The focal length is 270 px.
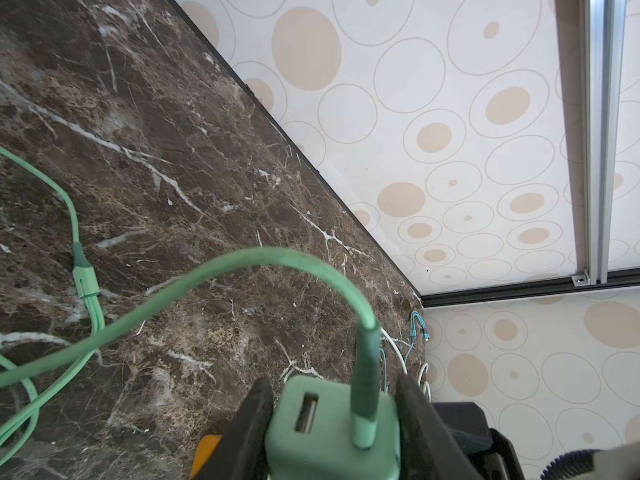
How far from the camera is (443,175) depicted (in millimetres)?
526

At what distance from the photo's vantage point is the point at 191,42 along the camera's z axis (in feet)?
1.176

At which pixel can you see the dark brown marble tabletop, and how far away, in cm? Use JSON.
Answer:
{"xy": [167, 137], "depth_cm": 30.5}

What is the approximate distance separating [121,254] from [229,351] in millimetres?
142

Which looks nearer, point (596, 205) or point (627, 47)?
point (627, 47)

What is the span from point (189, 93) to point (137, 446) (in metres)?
0.348

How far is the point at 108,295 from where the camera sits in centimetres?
23.4

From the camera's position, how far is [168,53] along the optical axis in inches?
12.95

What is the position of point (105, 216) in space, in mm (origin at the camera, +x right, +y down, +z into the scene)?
(-188, -19, 245)

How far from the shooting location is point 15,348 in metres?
0.189

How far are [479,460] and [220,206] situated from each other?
32.8 centimetres

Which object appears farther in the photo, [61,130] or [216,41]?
[216,41]

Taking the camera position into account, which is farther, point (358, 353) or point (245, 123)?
point (245, 123)

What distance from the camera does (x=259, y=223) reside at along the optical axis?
0.382 metres

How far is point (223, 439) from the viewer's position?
67mm

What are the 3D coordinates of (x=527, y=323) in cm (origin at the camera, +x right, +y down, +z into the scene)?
(56.6, 21.1, 70.7)

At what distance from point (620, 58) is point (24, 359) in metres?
0.634

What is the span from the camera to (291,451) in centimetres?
7.3
